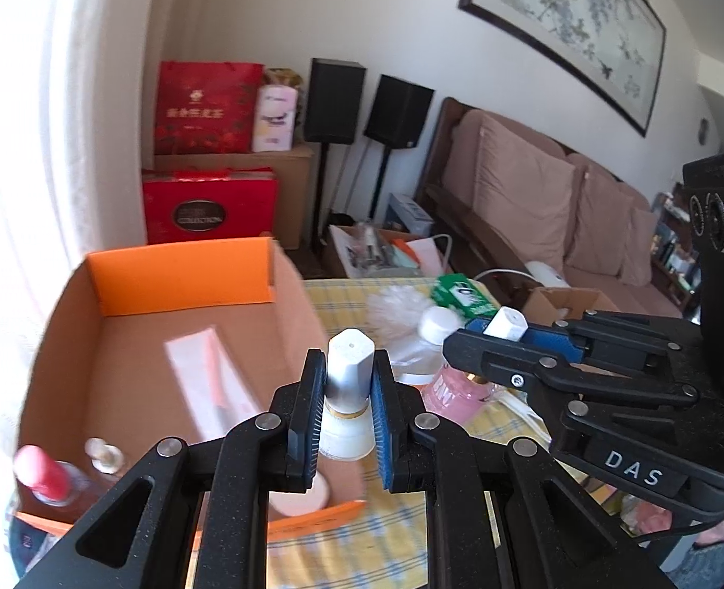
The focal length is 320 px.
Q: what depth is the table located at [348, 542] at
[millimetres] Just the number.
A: 206
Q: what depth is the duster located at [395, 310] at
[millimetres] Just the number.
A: 379
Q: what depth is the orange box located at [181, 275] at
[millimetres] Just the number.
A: 330
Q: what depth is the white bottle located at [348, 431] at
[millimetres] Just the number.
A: 122
